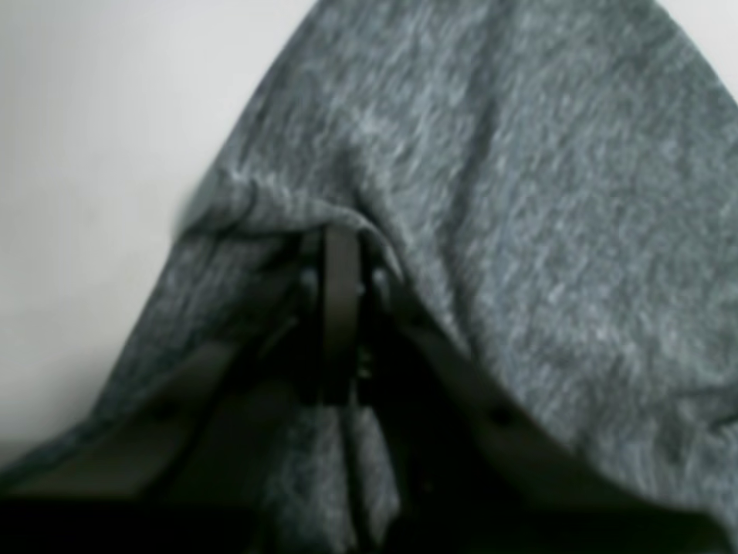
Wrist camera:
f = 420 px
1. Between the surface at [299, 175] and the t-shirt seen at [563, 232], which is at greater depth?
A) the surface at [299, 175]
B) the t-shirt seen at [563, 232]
B)
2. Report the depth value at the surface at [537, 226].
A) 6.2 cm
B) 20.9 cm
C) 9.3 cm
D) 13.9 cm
D)
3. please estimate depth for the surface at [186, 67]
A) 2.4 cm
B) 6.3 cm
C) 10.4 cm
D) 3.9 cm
C)
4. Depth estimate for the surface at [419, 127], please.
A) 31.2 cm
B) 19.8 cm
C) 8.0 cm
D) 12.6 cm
D)
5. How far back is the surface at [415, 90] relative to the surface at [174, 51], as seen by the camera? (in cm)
2.3 cm
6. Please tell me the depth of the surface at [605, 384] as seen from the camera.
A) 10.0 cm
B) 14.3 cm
B)
